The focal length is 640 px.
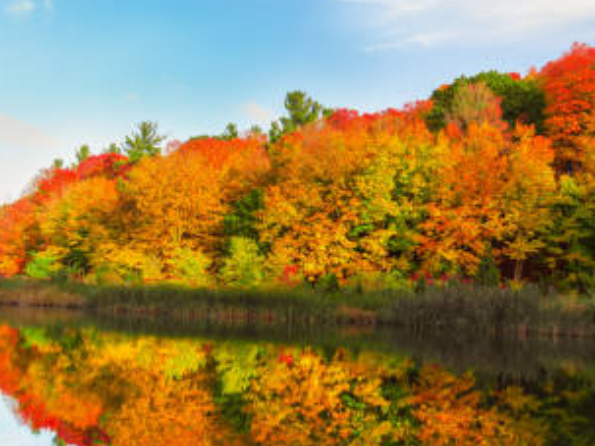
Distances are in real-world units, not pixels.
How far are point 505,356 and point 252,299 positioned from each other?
14629mm

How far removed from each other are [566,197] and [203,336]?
63.7ft

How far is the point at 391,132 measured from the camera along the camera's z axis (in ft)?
118

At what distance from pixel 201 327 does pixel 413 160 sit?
14.0 metres

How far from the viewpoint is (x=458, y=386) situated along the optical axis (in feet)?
36.6

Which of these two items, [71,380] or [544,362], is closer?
[71,380]

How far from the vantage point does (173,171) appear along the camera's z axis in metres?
41.0

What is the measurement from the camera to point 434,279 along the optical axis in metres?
30.9

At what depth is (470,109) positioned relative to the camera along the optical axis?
39998 millimetres

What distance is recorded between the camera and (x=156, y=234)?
40.3 meters

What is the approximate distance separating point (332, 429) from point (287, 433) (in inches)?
23.1

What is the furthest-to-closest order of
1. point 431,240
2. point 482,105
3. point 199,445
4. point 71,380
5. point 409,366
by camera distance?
point 482,105 → point 431,240 → point 409,366 → point 71,380 → point 199,445

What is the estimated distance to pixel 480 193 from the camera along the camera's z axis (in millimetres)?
31941

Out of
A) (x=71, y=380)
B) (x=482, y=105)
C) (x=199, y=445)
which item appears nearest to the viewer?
(x=199, y=445)

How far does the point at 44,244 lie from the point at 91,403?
5061 cm

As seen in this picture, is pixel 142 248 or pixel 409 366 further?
pixel 142 248

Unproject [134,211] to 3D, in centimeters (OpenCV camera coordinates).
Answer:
(-1077, -71, 4527)

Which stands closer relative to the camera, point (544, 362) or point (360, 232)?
point (544, 362)

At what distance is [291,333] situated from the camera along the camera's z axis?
23.7 m

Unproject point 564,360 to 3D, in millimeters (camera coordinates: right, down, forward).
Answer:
(6752, 3469, 15320)

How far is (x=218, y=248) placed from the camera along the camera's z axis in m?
40.3

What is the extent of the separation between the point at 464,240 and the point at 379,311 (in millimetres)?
6711

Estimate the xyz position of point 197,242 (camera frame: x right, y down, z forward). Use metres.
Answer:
(-5.93, 1.25, 40.11)
